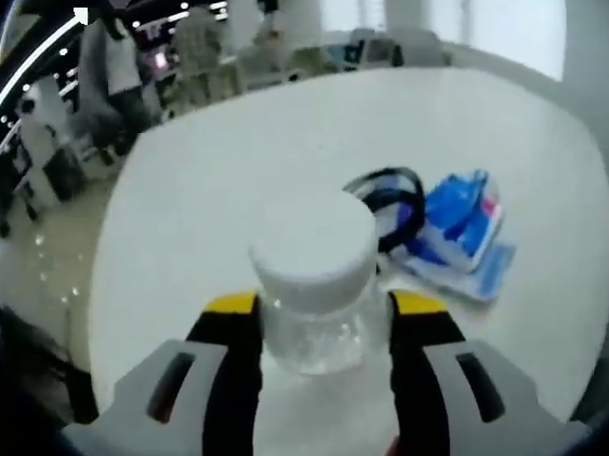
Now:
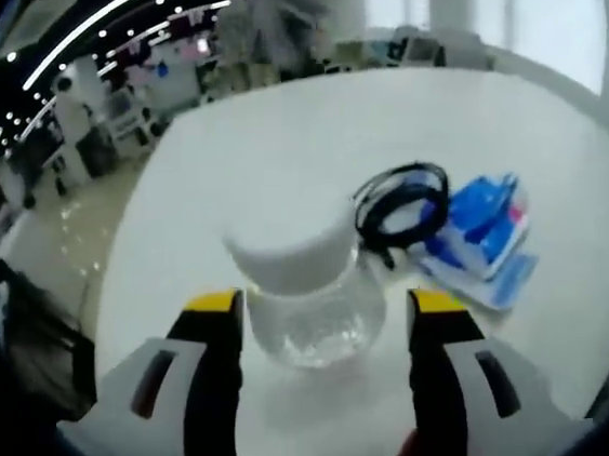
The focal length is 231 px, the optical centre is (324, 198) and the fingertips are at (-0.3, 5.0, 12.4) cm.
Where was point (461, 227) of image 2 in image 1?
[439, 226]
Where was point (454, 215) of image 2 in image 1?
[430, 215]
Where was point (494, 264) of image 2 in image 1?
[475, 256]
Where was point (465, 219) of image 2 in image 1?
[442, 218]
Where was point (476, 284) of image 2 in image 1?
[461, 278]
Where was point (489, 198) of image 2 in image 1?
[463, 195]
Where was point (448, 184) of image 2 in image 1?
[421, 185]
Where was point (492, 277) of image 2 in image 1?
[475, 269]
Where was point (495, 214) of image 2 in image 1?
[471, 209]
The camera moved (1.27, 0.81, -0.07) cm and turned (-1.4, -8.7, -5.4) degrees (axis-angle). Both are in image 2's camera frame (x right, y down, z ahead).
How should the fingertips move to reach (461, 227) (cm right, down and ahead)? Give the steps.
Match in image 1: (439, 226)
Lens distortion: too large to triangulate
Depth ≈ 19.3 cm
Right of the camera ≈ 13.3 cm
Down from the camera ≈ 2.8 cm
From the fingertips = (right, down, depth) - fingertips = (13.3, 2.8, 19.3) - (-0.3, 5.0, 12.4) = (13.6, -2.2, 6.9) cm
Would the fingertips close on that exact spot? no
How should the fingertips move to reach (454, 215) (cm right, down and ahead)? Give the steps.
Match in image 1: (430, 215)
Lens distortion: too large to triangulate
Depth ≈ 20.8 cm
Right of the camera ≈ 13.4 cm
Down from the camera ≈ 1.8 cm
From the fingertips = (right, down, depth) - fingertips = (13.4, 1.8, 20.8) - (-0.3, 5.0, 12.4) = (13.7, -3.2, 8.4) cm
Would the fingertips close on that exact spot? no
